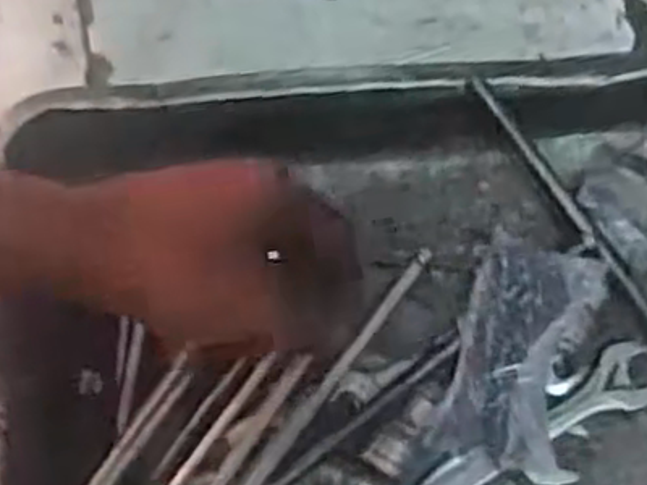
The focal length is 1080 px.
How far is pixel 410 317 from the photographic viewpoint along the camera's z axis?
561mm

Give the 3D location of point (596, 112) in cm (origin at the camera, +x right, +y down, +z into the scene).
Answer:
(14.4, -6.9, 56.9)

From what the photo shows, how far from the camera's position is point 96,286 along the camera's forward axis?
1.387ft

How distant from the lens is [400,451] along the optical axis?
51.4 centimetres

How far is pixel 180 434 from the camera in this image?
536mm

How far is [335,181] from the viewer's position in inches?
22.54

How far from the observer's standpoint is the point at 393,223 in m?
0.568

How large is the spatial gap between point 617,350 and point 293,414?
167 millimetres

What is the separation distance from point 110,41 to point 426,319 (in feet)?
0.783

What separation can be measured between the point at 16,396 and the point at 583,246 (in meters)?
0.284

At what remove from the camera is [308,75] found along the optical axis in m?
0.537

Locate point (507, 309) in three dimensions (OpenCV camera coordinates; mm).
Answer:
(86, 31, 502)

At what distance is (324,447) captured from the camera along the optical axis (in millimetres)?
524

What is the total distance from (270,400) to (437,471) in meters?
0.089

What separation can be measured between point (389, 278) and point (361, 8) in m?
0.157

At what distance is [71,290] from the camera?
0.422 metres

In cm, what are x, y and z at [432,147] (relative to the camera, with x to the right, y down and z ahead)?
(5.8, -4.9, 57.1)
